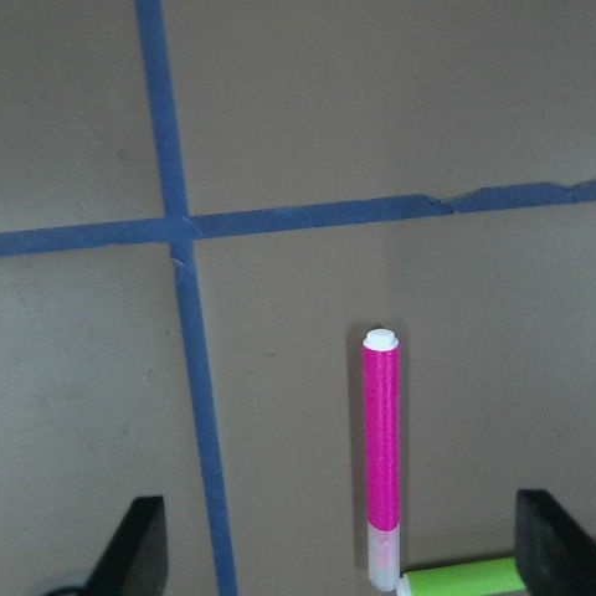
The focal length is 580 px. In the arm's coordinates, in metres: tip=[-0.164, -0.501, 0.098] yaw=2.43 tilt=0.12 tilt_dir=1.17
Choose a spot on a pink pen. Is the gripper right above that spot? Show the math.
Pink pen: pixel (381, 347)
Where the gripper would land: (312, 373)
Offset right in the image ≈ 0.030 m
Offset up in the image ≈ 0.015 m
Image right, in the arm's axes = (cos(yaw), sin(yaw)) = (cos(2.43), sin(2.43)) = (-0.757, 0.653)
Image up, in the arm's axes = (-sin(yaw), cos(yaw)) = (-0.653, -0.757)
Move = offset right · image right + offset up · image up = 0.030 · (-0.757, 0.653) + 0.015 · (-0.653, -0.757) = (-0.033, 0.008) m
Target = tip + move = (-0.164, -0.501) + (-0.033, 0.008) = (-0.197, -0.493) m
Distance to move = √((-0.033)² + 0.008²) = 0.034 m
Lined up (within 0.02 m)? 0.034 ≥ 0.02, so no
